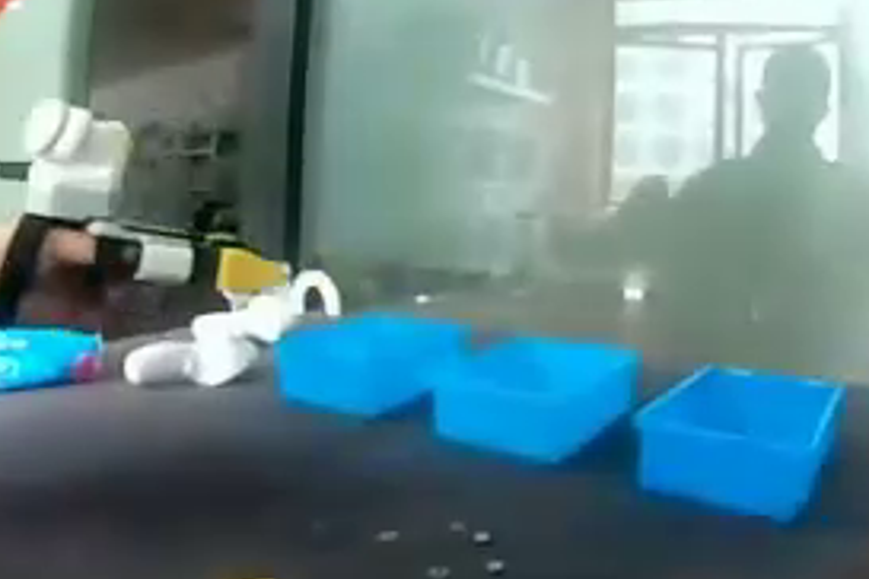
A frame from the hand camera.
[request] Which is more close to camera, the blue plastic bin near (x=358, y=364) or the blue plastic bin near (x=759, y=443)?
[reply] The blue plastic bin near (x=759, y=443)
